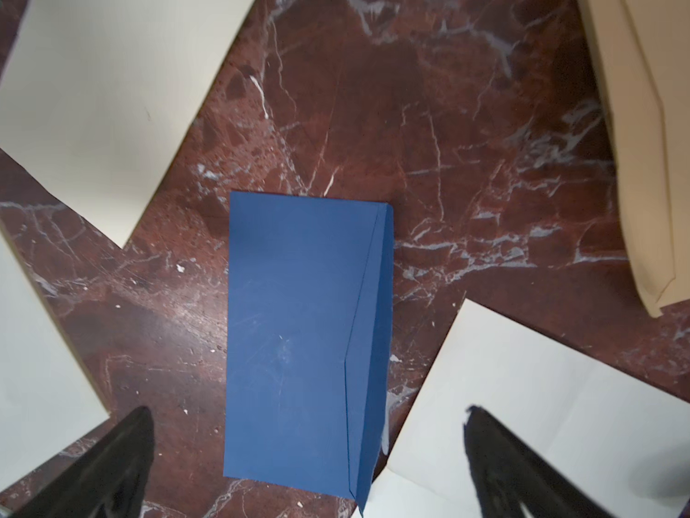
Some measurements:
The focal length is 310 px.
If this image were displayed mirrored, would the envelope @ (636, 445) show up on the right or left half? left
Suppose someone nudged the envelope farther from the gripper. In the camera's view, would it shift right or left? right
